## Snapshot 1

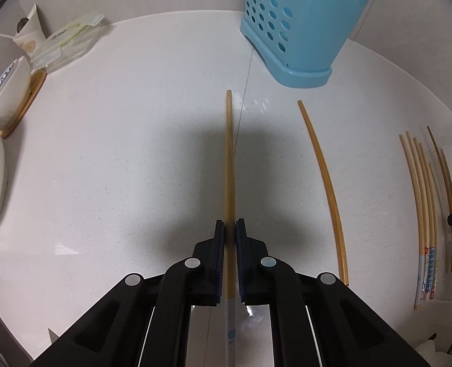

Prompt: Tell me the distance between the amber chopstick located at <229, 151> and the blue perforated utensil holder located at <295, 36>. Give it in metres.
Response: Roughly 0.128 m

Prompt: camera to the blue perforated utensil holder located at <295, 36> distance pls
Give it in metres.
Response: Roughly 0.129 m

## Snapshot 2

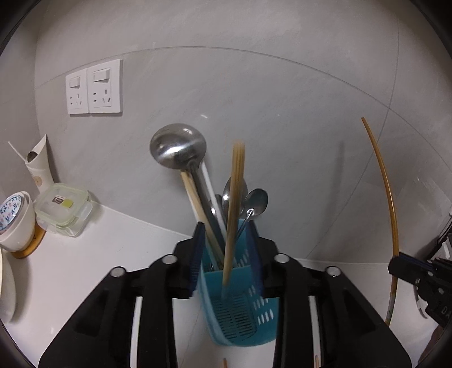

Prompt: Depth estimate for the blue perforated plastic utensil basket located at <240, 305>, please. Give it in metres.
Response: Roughly 0.226 m

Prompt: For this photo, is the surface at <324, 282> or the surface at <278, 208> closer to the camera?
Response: The surface at <324, 282>

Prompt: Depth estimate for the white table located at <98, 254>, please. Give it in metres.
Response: Roughly 0.267 m

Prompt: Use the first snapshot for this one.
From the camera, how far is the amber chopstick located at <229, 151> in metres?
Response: Roughly 0.163 m

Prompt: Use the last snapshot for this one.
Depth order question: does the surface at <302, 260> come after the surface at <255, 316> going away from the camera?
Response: Yes

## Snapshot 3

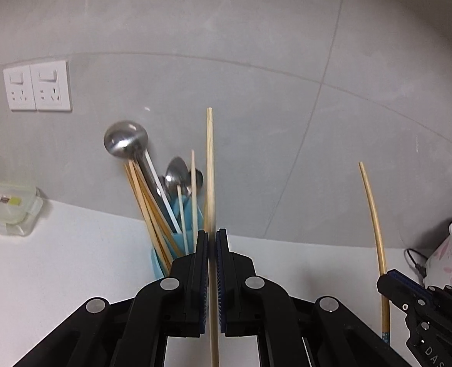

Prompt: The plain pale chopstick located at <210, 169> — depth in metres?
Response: Roughly 0.148 m

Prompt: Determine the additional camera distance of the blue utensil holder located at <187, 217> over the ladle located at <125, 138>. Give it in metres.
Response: Roughly 0.079 m

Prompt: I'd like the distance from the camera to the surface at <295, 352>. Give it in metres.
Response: Roughly 0.049 m

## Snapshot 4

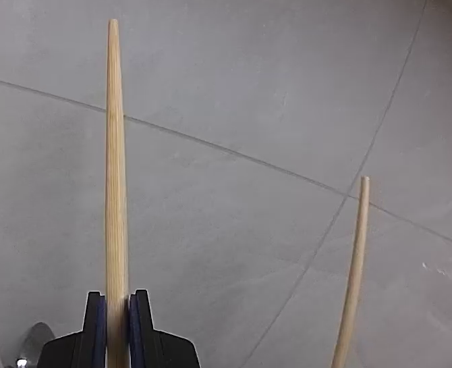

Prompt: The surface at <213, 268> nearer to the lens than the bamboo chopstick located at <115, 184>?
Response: No

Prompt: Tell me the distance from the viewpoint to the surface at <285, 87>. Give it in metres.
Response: Roughly 0.260 m

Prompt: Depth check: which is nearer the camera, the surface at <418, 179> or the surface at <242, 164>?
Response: The surface at <242, 164>

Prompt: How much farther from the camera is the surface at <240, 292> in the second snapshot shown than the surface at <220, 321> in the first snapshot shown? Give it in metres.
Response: 0.109 m

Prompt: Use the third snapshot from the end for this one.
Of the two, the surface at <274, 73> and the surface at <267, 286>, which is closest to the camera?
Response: The surface at <267, 286>

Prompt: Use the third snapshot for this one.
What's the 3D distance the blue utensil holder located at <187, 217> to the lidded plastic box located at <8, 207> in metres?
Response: Roughly 0.395 m

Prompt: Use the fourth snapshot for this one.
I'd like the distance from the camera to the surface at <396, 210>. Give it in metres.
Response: Roughly 0.343 m

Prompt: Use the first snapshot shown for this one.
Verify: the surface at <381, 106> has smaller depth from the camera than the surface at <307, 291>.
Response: No

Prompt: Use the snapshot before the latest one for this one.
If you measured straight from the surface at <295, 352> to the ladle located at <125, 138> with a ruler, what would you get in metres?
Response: Roughly 0.312 m

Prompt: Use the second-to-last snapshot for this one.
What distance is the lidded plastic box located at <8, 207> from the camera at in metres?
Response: Roughly 0.340 m

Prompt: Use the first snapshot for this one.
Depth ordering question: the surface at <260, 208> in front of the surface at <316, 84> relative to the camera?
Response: Yes

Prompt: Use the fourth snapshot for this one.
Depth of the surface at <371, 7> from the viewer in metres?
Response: Roughly 0.260 m

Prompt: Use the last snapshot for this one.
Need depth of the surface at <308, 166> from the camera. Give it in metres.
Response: Roughly 0.291 m

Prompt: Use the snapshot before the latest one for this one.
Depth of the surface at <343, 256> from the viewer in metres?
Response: Roughly 0.494 m

